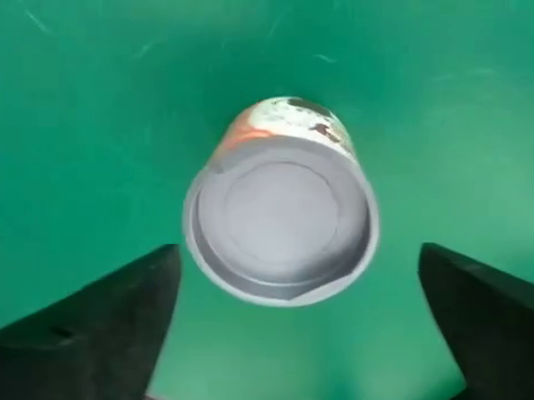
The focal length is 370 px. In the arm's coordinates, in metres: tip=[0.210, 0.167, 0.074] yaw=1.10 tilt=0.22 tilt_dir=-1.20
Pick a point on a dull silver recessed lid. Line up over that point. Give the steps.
Dull silver recessed lid: at (283, 218)
Going straight down, the gripper lands at: (311, 218)
Error right in the image ≈ -0.009 m
Error up in the image ≈ 0.001 m
Image right, in the arm's axes = (cos(yaw), sin(yaw)) = (cos(1.10), sin(1.10)) = (0.454, 0.891)
Image up, in the arm's axes = (-sin(yaw), cos(yaw)) = (-0.891, 0.454)
Move = error right × image right + error up × image up = -0.009 × (0.454, 0.891) + 0.001 × (-0.891, 0.454) = (-0.005, -0.008) m
New position = tip + move = (0.210, 0.167) + (-0.005, -0.008) = (0.205, 0.159) m
Distance to move = √((-0.005)² + (-0.008)²) = 0.009 m
Lined up before moving (within 0.02 m)? 0.009 < 0.02, so yes
